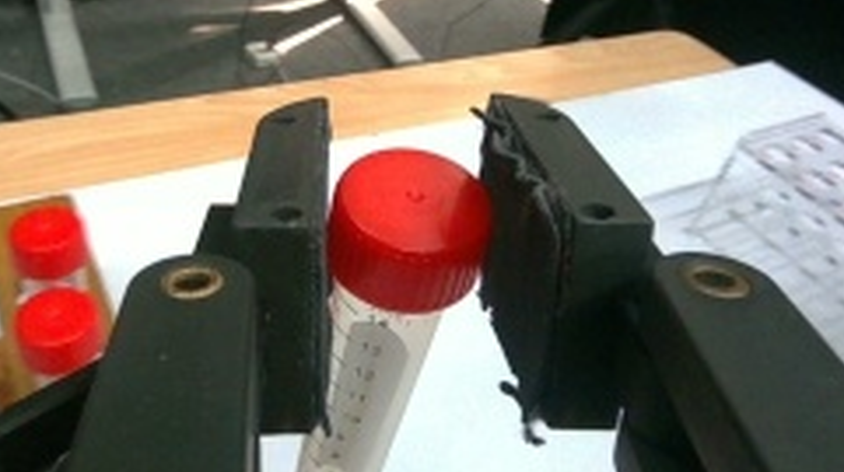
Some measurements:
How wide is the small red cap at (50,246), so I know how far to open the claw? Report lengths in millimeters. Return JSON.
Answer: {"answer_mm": 19}
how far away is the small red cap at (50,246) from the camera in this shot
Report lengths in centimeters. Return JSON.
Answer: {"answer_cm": 20.5}
